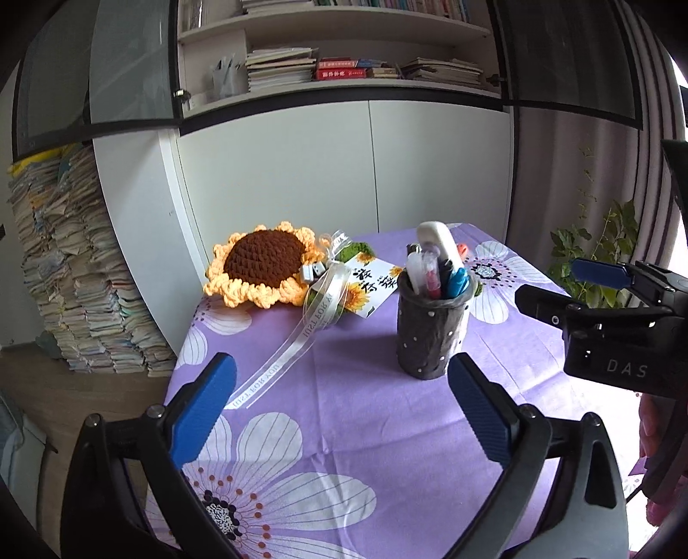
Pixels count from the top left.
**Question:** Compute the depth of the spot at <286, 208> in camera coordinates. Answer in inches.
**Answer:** 27.0

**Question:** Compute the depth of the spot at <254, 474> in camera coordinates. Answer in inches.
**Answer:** 6.6

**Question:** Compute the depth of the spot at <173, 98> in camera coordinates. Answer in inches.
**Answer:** 17.8

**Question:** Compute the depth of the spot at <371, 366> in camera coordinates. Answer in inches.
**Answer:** 10.5

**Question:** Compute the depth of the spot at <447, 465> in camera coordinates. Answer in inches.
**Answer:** 6.4

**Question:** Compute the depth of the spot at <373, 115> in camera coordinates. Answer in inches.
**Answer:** 23.6

